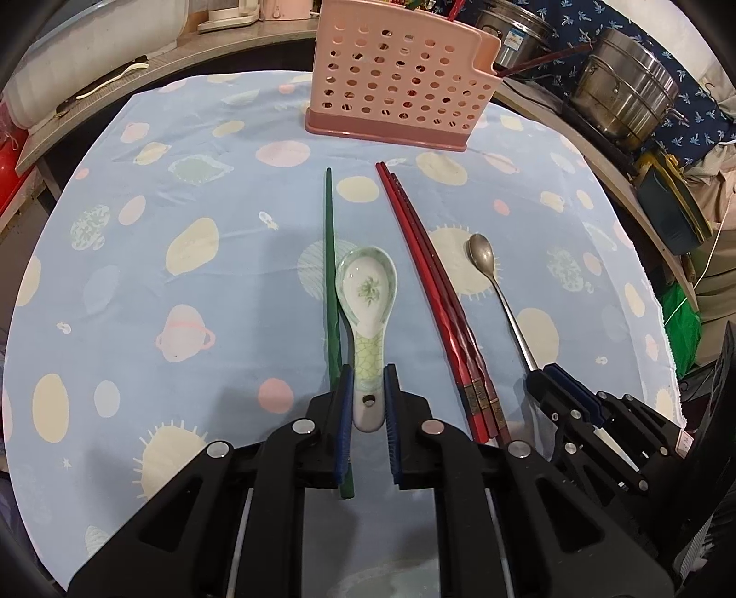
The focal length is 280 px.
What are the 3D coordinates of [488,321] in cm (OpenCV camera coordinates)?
(8.5, 1.6, 18.6)

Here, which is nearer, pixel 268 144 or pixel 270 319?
pixel 270 319

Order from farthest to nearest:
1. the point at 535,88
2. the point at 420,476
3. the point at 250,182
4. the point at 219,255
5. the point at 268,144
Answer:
the point at 535,88 → the point at 268,144 → the point at 250,182 → the point at 219,255 → the point at 420,476

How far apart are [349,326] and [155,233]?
0.16 metres

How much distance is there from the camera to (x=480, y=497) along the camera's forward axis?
46mm

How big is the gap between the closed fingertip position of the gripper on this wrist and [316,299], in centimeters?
6.1

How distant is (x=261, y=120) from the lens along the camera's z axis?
24.1cm

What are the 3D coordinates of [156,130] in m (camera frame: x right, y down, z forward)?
(-0.246, -0.195, 0.213)

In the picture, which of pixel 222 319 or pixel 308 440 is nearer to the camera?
pixel 308 440

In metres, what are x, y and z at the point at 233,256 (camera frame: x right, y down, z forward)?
(-0.089, -0.027, 0.170)

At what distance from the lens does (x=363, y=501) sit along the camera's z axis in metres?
0.12

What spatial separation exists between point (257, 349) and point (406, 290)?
0.10 m

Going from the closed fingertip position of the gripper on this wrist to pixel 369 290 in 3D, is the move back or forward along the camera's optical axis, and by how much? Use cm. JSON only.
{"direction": "forward", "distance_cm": 3.3}

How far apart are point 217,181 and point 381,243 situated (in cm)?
14.5

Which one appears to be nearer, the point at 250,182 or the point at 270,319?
the point at 270,319

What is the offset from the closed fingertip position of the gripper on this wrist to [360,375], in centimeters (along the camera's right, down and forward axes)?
(-0.4, 0.3, 0.5)

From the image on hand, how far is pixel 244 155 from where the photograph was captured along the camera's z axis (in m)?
0.21

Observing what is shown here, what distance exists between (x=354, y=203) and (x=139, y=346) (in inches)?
7.32

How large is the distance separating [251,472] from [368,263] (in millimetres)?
133

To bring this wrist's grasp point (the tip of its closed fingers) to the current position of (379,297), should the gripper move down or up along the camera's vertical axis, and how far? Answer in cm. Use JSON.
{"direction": "up", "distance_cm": 3.5}

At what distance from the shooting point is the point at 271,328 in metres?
0.16

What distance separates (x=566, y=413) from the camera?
120 mm

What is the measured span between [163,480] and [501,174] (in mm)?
397

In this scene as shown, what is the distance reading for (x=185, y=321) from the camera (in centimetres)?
14.5

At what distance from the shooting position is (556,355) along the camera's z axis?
0.18m

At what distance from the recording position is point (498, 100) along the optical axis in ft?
1.46

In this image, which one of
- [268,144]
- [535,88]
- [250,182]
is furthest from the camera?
[535,88]
